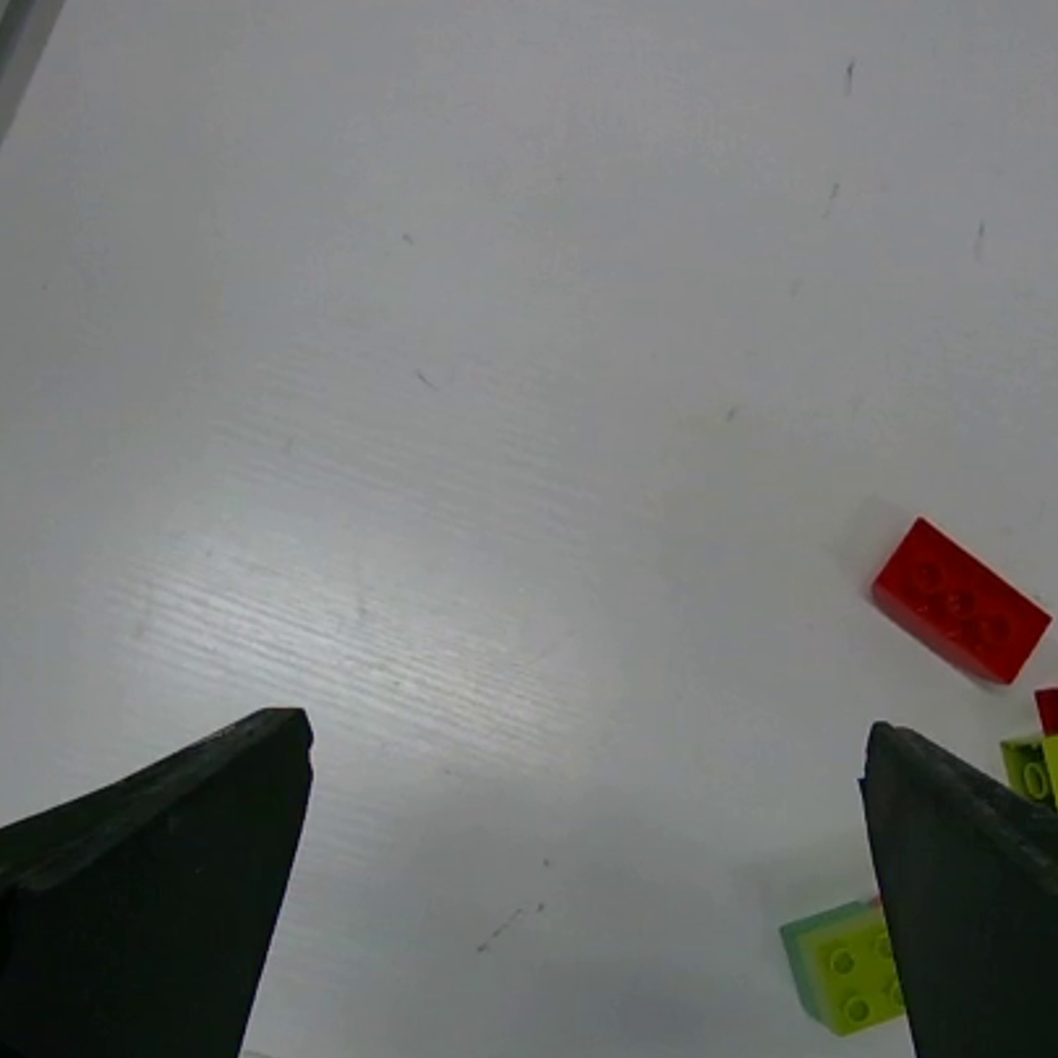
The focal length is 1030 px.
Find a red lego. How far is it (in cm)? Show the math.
Location: (939, 591)
Opposite edges: (892, 557), (1026, 657)
Apparent span = sqrt((1026 - 892)^2 + (657 - 557)^2) = 167 px
Real span ≈ 6.2 cm
Distance = focal length * real span / apparent span = 1030 * 6.2 / 167 = 38.2 cm
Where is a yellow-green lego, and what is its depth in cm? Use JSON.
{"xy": [839, 949], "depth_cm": 33.4}
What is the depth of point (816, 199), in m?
0.412
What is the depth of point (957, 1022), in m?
0.108
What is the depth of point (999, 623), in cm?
37.6
